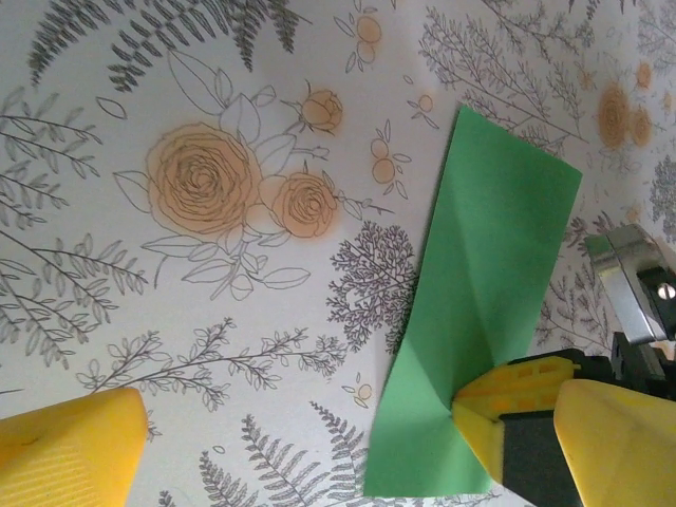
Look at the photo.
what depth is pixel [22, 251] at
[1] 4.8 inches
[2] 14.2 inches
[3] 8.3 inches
1
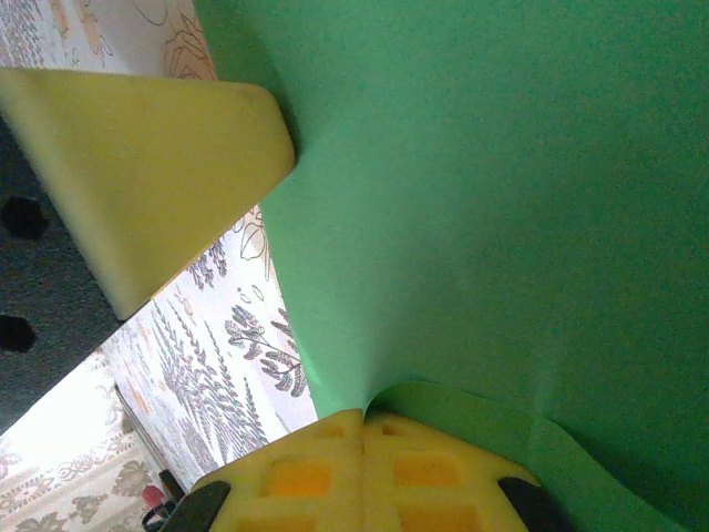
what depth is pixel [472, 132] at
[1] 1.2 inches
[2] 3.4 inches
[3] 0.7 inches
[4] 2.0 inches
4
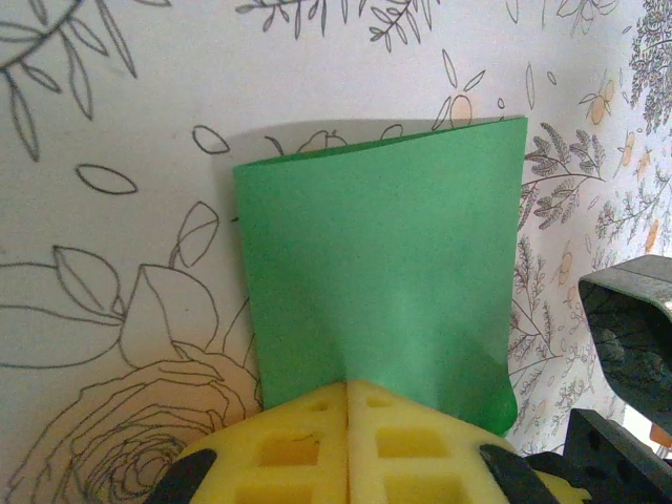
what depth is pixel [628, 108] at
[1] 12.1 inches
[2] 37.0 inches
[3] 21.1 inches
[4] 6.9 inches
4
